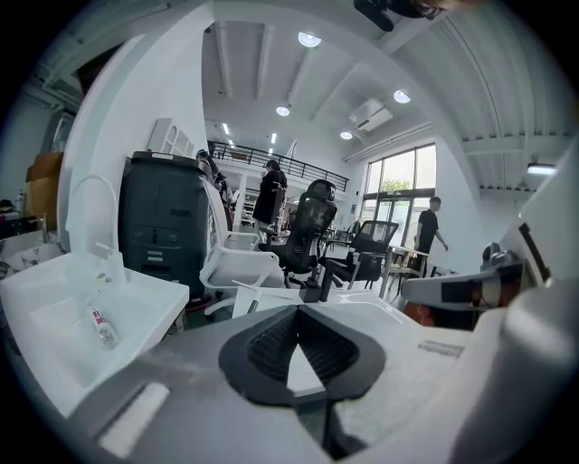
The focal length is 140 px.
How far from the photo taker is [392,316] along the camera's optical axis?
1.457 ft

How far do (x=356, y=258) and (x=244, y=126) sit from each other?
6549 mm

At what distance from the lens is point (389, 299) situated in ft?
5.676

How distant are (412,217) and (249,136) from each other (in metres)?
7.069

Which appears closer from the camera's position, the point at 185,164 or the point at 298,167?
the point at 185,164

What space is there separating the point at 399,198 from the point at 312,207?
484.6 cm

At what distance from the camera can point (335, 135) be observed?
5.376m

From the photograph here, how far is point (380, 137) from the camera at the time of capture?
13.091 feet

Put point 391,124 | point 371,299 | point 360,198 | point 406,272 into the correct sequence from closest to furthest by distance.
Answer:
point 371,299
point 406,272
point 391,124
point 360,198

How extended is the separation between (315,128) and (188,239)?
672.3 cm

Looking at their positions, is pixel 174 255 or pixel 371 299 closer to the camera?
pixel 371 299

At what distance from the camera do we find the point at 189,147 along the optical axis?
203.8 cm

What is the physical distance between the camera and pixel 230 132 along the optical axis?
15.926 feet

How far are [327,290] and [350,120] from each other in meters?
6.226

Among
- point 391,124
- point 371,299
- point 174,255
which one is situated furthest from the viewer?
point 391,124

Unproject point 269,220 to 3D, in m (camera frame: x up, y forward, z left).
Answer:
(0.178, 1.689, 0.283)

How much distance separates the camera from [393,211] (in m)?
4.288

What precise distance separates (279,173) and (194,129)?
92.91 inches

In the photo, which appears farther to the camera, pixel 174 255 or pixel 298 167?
pixel 298 167

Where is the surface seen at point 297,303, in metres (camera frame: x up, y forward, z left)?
(-0.259, 0.487, -0.021)

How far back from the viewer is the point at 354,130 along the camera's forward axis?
4.421m

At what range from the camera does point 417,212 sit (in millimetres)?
3402

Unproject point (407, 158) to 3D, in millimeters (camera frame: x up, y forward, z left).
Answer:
(2797, 3696, -4215)
